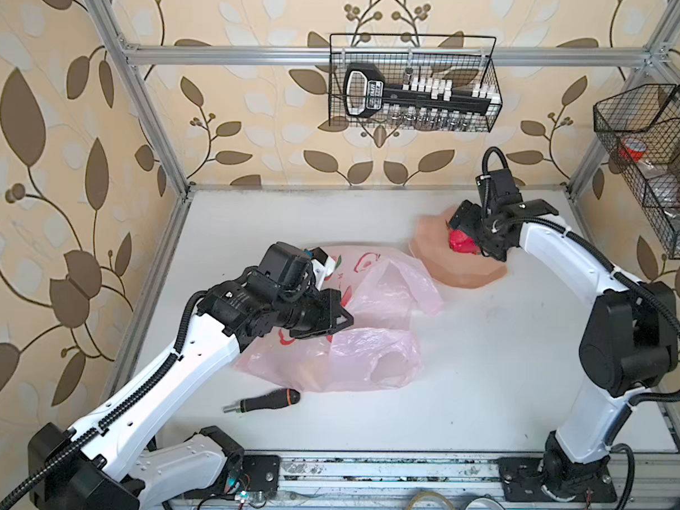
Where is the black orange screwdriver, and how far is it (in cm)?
(277, 398), 82.0 cm
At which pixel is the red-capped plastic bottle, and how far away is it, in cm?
(679, 210), 86.9 cm
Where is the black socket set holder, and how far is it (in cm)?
(367, 93), 85.5 cm
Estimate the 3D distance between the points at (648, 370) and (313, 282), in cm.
45.2
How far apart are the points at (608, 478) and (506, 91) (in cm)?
84.6
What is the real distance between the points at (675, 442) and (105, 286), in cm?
121.0
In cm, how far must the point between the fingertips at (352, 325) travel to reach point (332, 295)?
11.0
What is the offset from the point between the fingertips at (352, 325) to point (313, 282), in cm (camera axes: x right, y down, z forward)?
-5.9, -8.7, -8.8
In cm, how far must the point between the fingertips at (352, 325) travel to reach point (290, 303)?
16.2
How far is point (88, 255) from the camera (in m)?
0.858
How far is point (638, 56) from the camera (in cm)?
91.9
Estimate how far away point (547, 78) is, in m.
0.986
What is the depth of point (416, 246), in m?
1.045
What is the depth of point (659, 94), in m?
0.937
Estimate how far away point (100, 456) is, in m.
0.397
